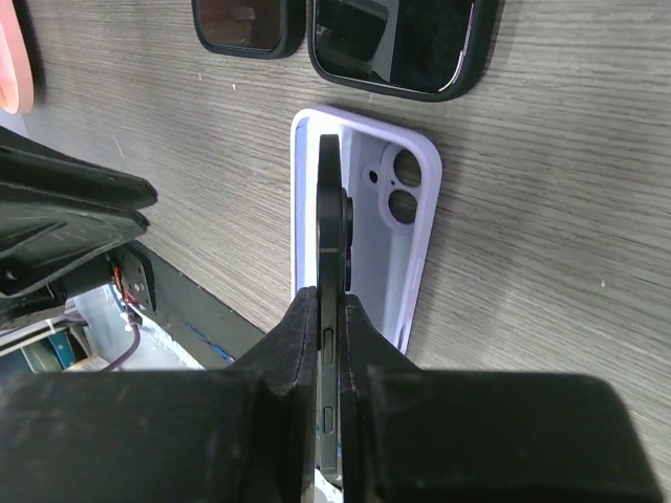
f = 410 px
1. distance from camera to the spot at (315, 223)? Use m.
0.227 meters
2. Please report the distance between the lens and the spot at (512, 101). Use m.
0.135 meters
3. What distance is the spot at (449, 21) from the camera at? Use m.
0.129 meters
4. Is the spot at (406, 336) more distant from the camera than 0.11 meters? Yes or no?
yes
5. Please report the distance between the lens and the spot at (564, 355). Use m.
0.155 meters
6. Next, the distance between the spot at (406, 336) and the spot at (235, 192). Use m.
0.144 meters
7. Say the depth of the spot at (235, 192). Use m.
0.267 meters
